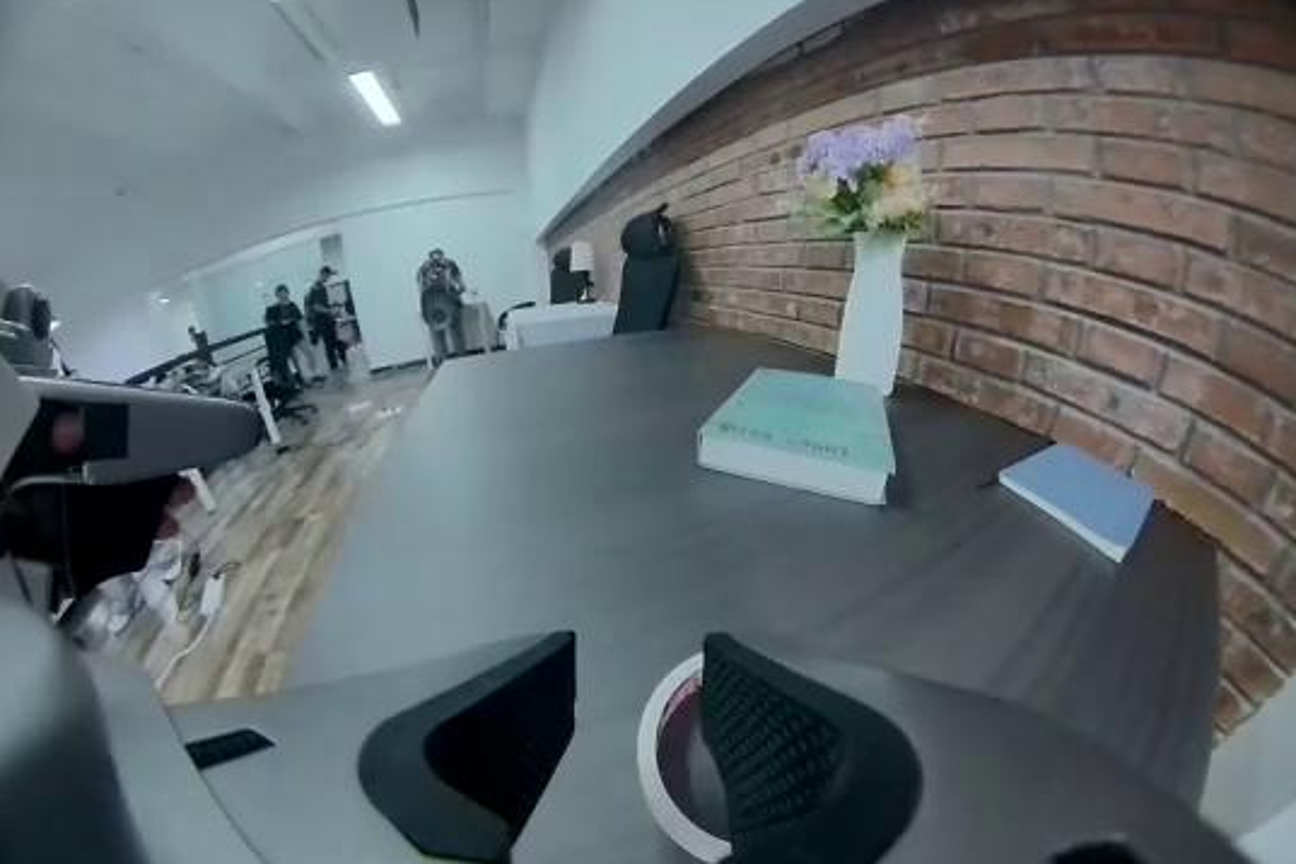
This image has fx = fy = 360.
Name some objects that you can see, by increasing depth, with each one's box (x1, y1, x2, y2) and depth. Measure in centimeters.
- teal book: [697, 369, 895, 504], 31.1 cm
- flower bouquet: [796, 118, 934, 396], 34.4 cm
- white vase: [835, 232, 907, 396], 44.9 cm
- black office chair: [613, 203, 681, 335], 114.5 cm
- white table: [507, 302, 618, 350], 150.3 cm
- black office chair: [550, 246, 589, 304], 230.5 cm
- black office chair: [420, 285, 461, 331], 301.0 cm

